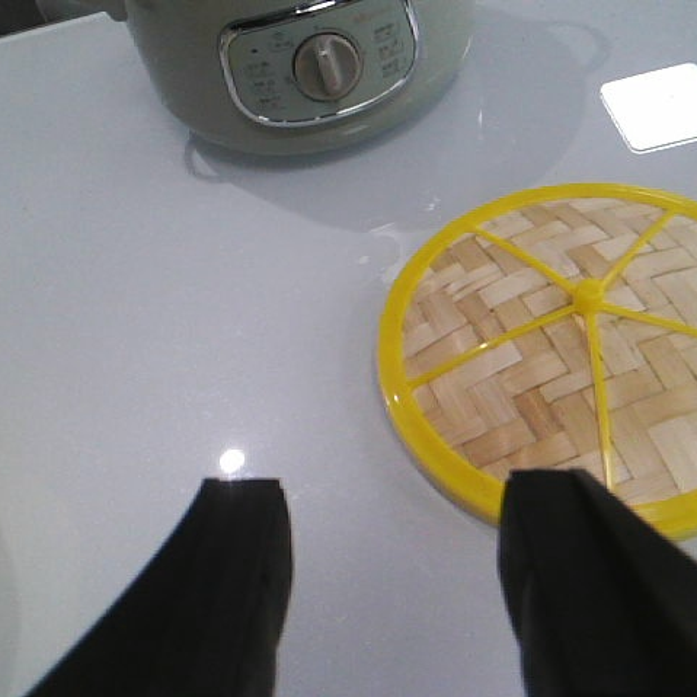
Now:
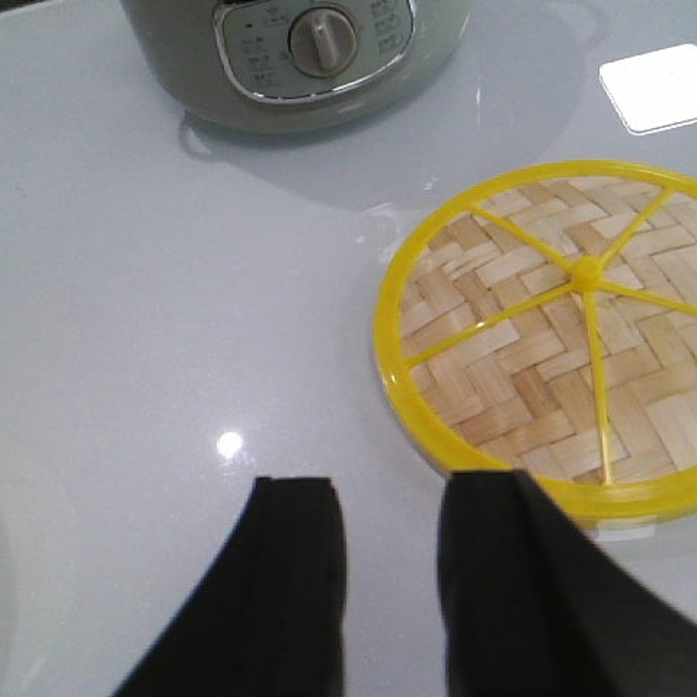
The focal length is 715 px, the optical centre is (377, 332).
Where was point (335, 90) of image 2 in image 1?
[339, 114]
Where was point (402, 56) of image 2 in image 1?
[405, 80]
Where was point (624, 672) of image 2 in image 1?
on the gripper
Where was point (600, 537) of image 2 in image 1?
hidden
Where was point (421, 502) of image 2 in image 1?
[424, 524]
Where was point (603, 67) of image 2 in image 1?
[604, 87]
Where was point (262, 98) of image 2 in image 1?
[267, 121]
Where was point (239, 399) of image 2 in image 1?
[242, 419]
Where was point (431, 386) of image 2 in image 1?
[434, 407]
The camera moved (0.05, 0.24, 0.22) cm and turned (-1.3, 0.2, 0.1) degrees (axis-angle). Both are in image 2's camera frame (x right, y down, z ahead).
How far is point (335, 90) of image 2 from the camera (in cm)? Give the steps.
Match in image 1: (339, 114)
Lens distortion: small
Corrected for the turn = (339, 114) rotated by (1.3, -0.2, -0.1) degrees = (336, 96)
Parallax in y = 96 - 90 = 6 px, too small to triangulate
Estimated depth ≈ 45.1 cm
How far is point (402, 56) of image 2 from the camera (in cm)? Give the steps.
Match in image 1: (405, 80)
Lens distortion: small
Corrected for the turn = (405, 80) rotated by (1.3, -0.2, -0.1) degrees = (402, 62)
Parallax in y = 62 - 56 = 6 px, too small to triangulate
Estimated depth ≈ 45.7 cm
